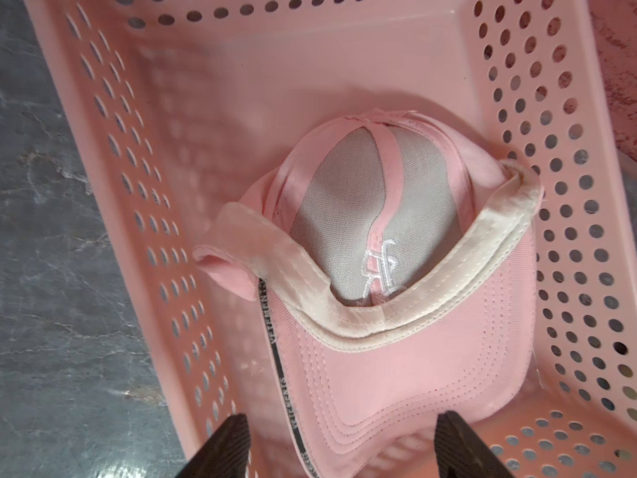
Q: If the photo were read like a map with north at the top, which of the pink baseball cap located at (376, 243) or the brim located at (358, 399) would be further south?
A: The brim.
Q: To hide the part of the pink basket located at (195, 86), which half of the photo should you cover, the right or left?
A: Left.
Q: If the pink basket located at (195, 86) were pushed a little toward the left edge of the frame, would it get farther from the centre?
A: Yes.
